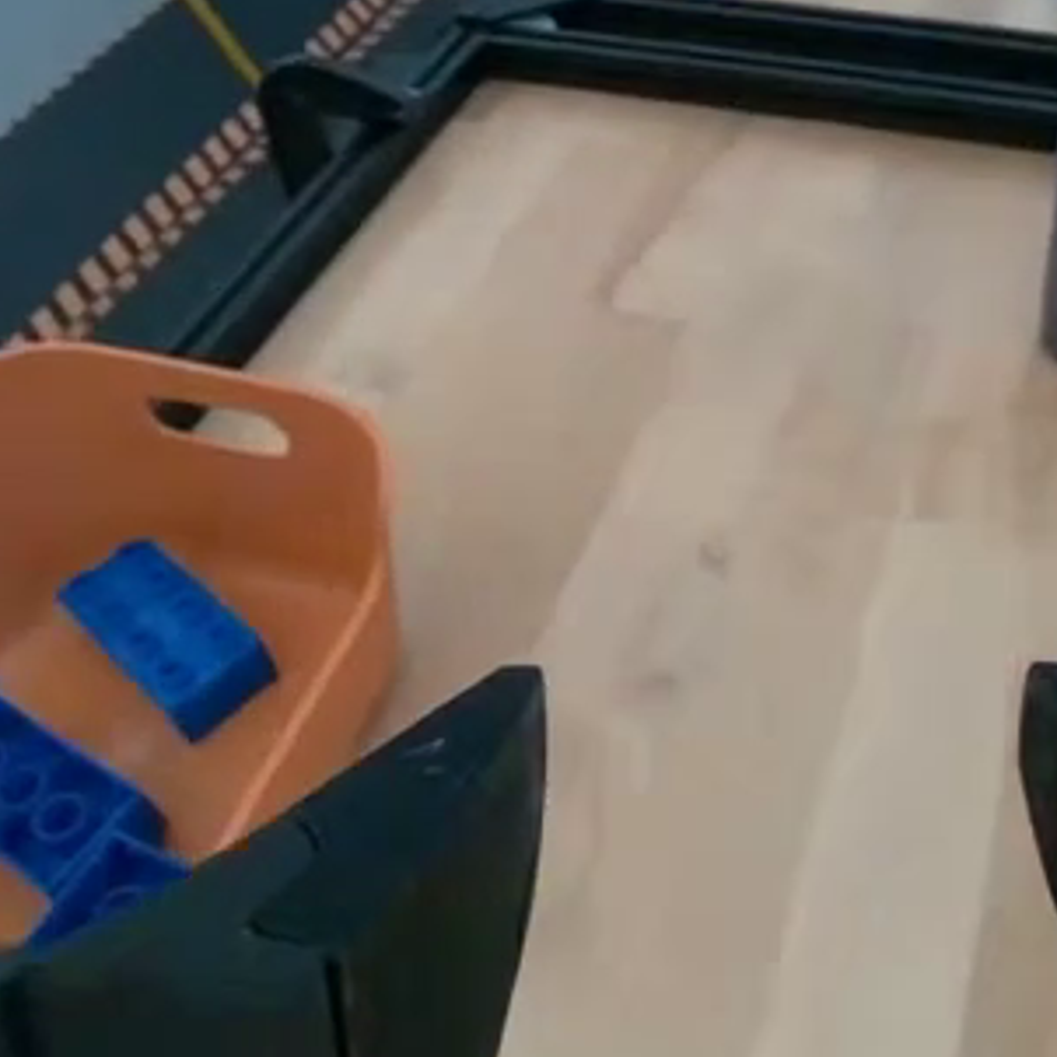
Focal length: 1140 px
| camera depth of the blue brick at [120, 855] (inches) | 11.1 |
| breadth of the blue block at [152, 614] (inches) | 1.2 |
